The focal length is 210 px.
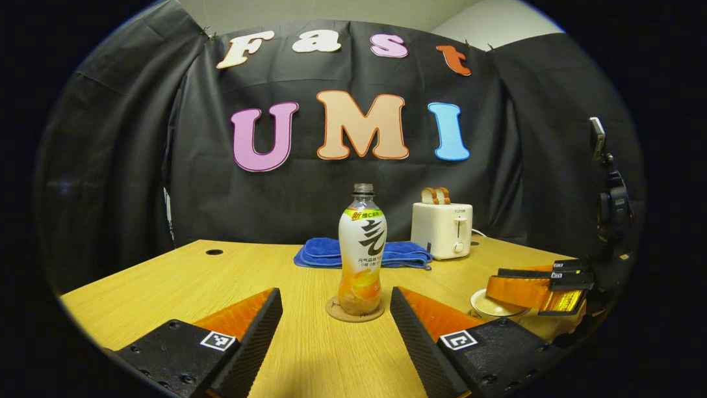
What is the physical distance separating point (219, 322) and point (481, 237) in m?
0.91

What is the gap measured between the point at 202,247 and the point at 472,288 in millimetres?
738

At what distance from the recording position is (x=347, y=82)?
728 millimetres

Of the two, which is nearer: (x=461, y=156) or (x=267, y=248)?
(x=267, y=248)

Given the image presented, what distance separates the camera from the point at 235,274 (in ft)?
1.19

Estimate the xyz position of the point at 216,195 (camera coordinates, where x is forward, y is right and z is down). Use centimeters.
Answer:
(65.2, -50.5, -1.6)

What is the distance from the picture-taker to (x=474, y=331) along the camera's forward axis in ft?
0.22

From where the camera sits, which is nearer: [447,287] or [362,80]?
[447,287]

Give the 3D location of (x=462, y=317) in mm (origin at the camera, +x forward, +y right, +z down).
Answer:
(91, 67, 78)

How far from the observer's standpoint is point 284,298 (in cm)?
29.2

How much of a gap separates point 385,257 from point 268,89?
82.5 centimetres

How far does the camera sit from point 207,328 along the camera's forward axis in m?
0.07

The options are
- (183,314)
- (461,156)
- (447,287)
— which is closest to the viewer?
(183,314)

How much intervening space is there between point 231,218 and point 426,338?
2.511ft

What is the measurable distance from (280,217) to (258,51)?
0.93m

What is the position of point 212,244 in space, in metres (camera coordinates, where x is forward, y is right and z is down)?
(0.575, -0.477, 0.176)

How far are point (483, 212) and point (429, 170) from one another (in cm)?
33.4

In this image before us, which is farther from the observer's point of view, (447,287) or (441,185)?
(441,185)

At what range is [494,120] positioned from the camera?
2.535ft

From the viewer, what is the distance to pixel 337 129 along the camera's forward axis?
0.72 meters

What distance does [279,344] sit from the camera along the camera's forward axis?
17.1 cm

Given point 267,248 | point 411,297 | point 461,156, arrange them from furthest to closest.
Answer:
point 461,156, point 267,248, point 411,297

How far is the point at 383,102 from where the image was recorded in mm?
751
